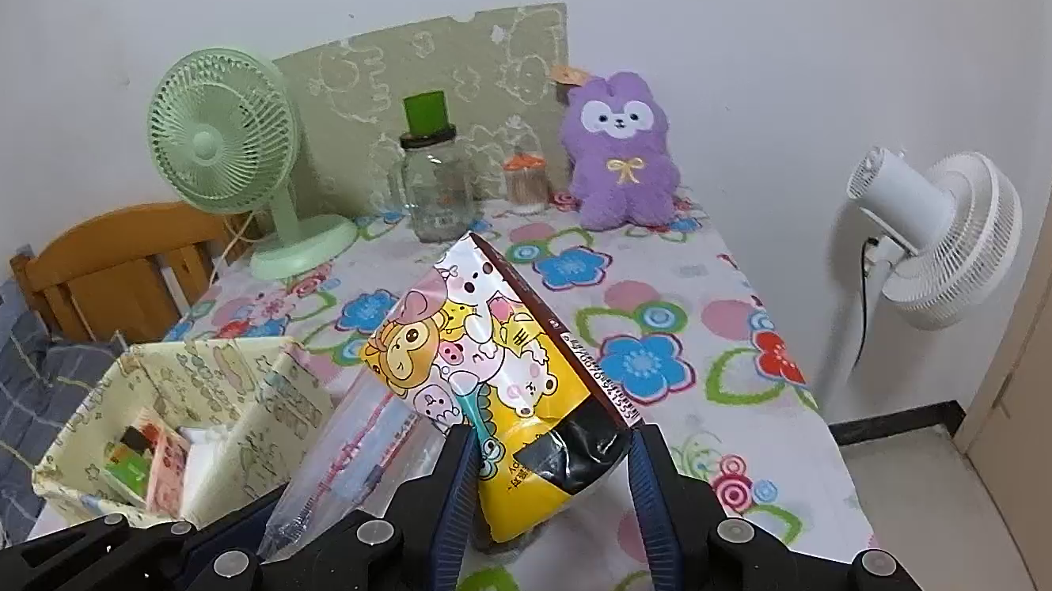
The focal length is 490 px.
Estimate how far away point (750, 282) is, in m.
0.814
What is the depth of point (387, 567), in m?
0.072
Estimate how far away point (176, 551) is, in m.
0.094
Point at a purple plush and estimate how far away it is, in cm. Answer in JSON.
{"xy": [617, 125], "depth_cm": 57.4}
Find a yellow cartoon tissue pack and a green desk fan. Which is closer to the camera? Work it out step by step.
Yellow cartoon tissue pack: at (471, 346), depth: about 12.8 cm
Green desk fan: at (221, 115), depth: about 42.5 cm
Depths: 12.8 < 42.5
Answer: yellow cartoon tissue pack
